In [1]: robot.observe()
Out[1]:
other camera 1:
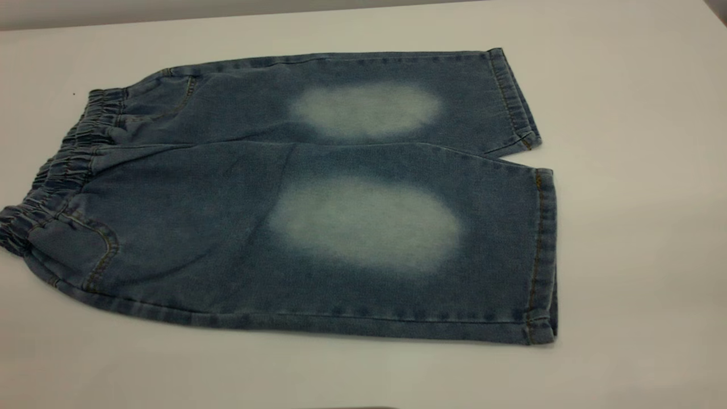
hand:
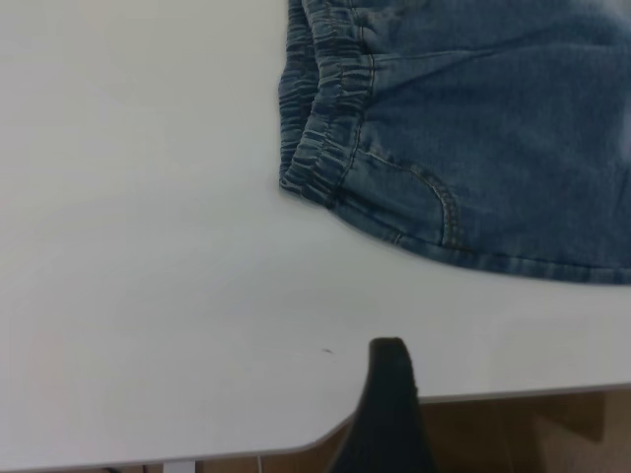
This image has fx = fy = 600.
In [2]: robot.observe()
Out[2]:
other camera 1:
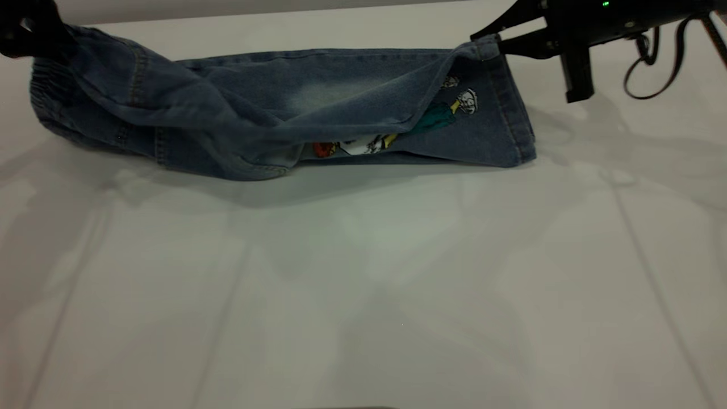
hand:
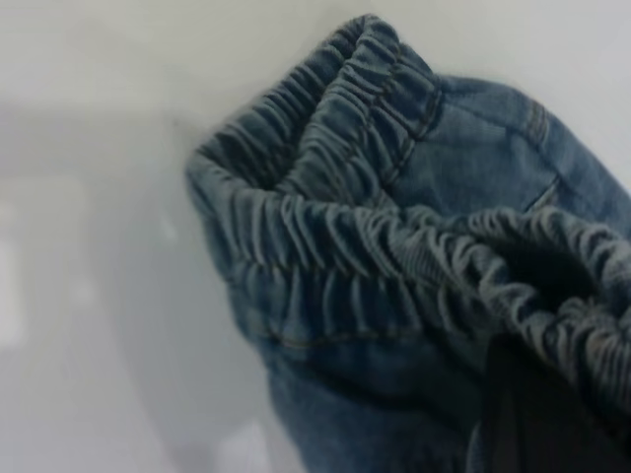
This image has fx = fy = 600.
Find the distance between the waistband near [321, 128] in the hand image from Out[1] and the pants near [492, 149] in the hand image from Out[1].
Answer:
5.2 inches.
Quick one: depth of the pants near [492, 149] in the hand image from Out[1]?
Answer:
18.3 inches.
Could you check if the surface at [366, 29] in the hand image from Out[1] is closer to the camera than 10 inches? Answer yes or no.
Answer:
No.
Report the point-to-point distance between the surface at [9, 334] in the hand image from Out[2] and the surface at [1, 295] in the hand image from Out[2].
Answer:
0.5 inches.
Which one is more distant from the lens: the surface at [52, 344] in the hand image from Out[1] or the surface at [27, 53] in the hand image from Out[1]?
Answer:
The surface at [27, 53] in the hand image from Out[1].
